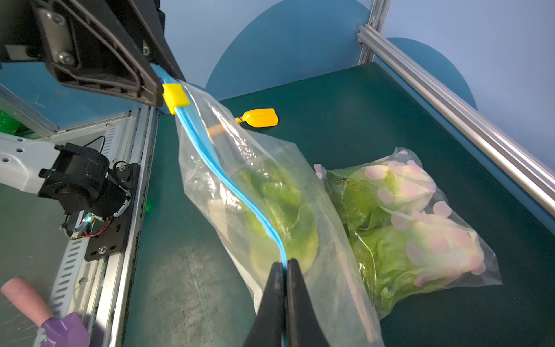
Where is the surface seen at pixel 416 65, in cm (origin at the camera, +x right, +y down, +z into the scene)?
(35.1, -23.0, 49.2)

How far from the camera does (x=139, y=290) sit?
34.1cm

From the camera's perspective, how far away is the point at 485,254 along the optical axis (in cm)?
27.4

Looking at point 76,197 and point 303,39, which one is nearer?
point 76,197

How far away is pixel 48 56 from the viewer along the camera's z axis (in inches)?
4.52

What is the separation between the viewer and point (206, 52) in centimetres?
55.6

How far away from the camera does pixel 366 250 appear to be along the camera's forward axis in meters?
0.274

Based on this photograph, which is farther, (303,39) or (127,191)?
(303,39)

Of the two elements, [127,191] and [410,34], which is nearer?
[127,191]

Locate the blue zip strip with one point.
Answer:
(210,156)

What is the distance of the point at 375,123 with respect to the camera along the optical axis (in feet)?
1.690

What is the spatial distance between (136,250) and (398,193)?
486 millimetres

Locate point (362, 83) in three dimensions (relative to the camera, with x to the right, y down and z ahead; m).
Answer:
(0.269, -0.234, 0.616)

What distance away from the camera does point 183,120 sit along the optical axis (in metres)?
0.109

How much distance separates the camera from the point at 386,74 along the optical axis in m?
0.631

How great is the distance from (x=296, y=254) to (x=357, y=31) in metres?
0.721

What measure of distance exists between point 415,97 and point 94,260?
839 mm

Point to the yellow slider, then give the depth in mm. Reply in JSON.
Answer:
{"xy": [175, 94], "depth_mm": 109}

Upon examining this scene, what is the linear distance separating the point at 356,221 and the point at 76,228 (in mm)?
552
